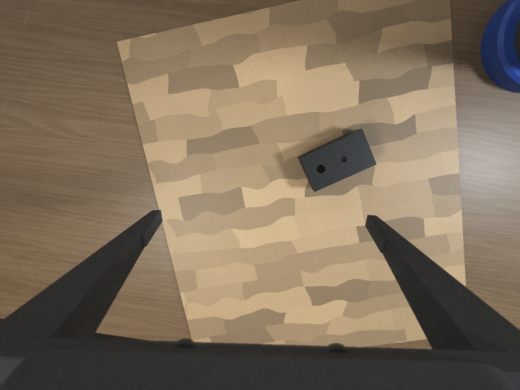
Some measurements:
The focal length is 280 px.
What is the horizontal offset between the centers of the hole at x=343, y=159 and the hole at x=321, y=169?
about 1 inch
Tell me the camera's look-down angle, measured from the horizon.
about 79 deg
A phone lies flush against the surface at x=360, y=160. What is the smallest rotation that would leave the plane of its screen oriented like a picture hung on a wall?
about 90 deg
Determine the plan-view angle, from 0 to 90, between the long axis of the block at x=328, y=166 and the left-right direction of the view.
about 25 deg
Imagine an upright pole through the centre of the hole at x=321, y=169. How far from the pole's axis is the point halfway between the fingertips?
about 2 inches
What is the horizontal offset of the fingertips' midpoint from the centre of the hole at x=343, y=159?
about 3 inches
